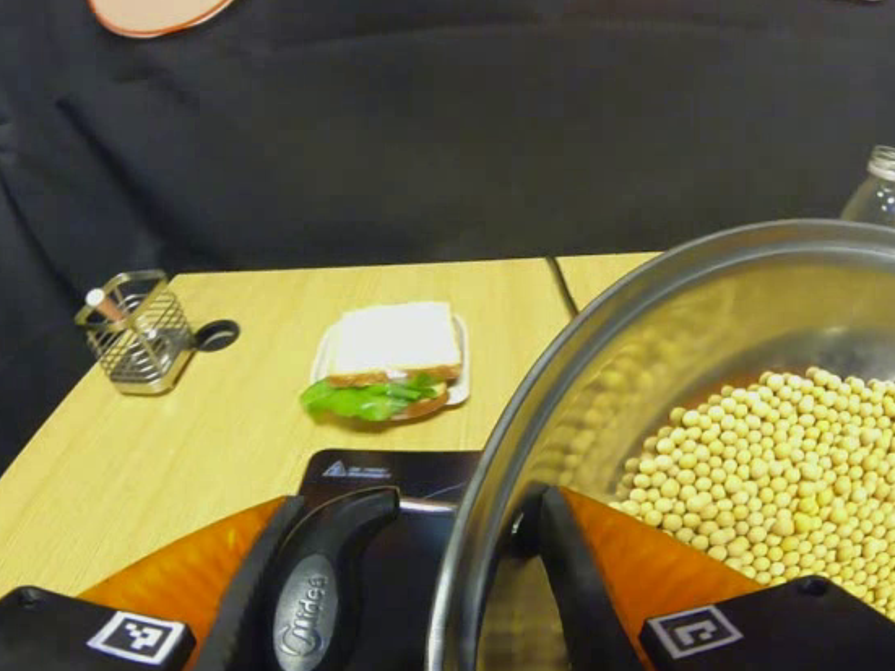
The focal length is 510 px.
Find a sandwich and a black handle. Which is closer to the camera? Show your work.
Sandwich: at (389, 363), depth ≈ 39.1 cm
Black handle: at (324, 546), depth ≈ 10.9 cm
Comparison: 10.9 < 39.1
Closer: black handle
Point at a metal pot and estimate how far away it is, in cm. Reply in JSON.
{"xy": [663, 330], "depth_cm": 16.5}
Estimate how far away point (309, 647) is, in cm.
7.5
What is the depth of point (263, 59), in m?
0.50
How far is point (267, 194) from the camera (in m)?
0.61
